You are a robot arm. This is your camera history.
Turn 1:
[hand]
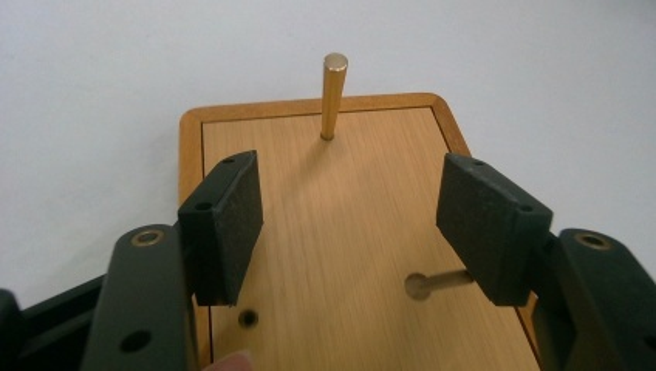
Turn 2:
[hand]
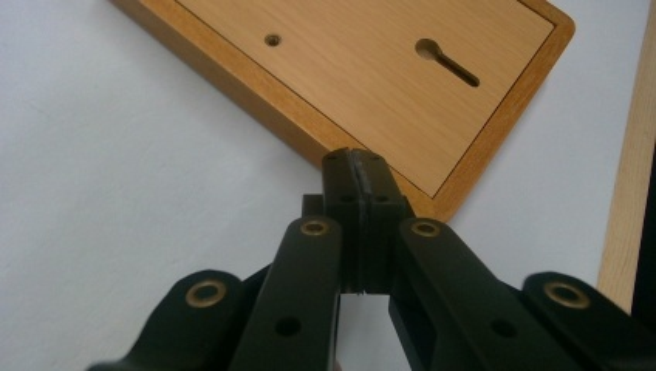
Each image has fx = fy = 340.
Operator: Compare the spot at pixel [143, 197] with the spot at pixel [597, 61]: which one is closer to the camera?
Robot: the spot at pixel [143, 197]
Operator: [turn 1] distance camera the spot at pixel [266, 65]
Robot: around 0.183 m
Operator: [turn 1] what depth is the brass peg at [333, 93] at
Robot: around 0.114 m
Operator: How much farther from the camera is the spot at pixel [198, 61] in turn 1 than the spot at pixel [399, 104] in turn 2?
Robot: 0.051 m
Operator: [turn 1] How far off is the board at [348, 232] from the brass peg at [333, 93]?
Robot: around 0.049 m
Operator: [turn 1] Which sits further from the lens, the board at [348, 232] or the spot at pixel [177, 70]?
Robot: the spot at pixel [177, 70]
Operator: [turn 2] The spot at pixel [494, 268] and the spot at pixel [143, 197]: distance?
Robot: around 0.128 m
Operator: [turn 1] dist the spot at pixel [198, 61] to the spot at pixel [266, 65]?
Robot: around 0.036 m
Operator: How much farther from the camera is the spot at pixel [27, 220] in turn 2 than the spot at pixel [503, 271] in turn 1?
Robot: 0.030 m
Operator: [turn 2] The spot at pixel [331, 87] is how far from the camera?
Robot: around 0.123 m
